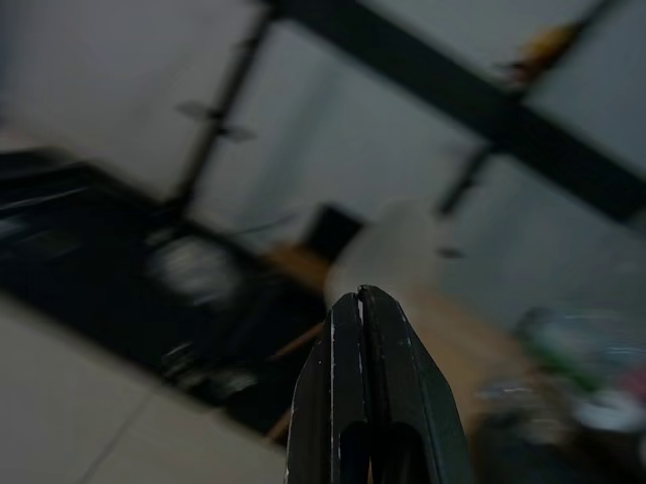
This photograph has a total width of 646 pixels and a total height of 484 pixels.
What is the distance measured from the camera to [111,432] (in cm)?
92.4

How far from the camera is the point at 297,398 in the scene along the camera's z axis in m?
0.08

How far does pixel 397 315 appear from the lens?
93 mm

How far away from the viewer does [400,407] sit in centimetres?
6.9

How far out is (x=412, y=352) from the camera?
0.08m

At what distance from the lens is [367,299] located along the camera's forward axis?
0.10 meters

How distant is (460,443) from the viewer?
0.224 feet

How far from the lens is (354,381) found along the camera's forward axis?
7.4 cm
